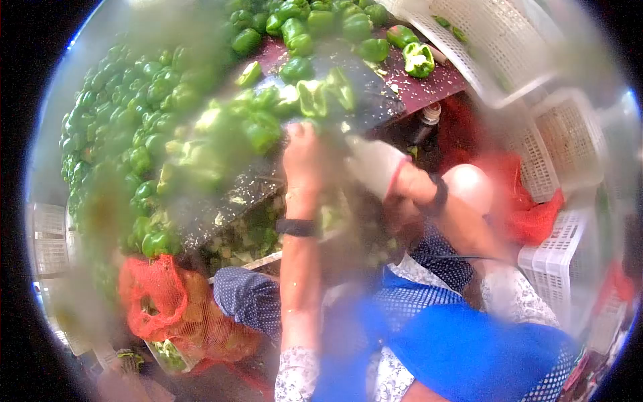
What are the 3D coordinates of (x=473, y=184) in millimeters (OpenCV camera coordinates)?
(243, -42, 316)

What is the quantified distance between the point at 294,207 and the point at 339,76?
306 millimetres

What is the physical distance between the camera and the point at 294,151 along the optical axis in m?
0.310

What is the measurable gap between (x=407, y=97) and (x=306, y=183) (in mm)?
340

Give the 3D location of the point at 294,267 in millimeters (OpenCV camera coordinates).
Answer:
(-67, 90, 294)

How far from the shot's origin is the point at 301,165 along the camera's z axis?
0.304 meters

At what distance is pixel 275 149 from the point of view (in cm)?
41.8

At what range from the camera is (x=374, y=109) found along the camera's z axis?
42.2 centimetres

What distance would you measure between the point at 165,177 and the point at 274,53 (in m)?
0.482

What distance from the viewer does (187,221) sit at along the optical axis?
1.401 ft

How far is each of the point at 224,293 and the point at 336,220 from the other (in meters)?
0.311

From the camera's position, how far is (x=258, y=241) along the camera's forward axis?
0.520m

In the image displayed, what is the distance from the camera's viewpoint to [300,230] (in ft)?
0.998

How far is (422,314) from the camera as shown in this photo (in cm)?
25.3

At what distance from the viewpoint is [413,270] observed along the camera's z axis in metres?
0.419

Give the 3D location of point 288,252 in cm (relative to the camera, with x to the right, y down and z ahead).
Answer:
(-7.8, 6.8, 30.1)
